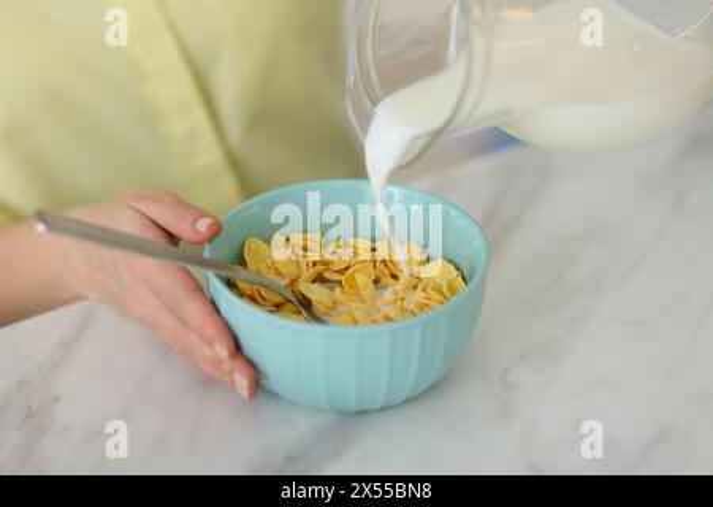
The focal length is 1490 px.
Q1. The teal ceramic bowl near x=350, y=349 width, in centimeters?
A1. 14.2

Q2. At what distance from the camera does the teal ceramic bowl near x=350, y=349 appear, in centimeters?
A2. 78.2

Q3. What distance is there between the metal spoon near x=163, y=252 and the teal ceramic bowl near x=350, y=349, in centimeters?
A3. 11.0

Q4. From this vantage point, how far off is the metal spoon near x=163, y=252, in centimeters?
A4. 77.3

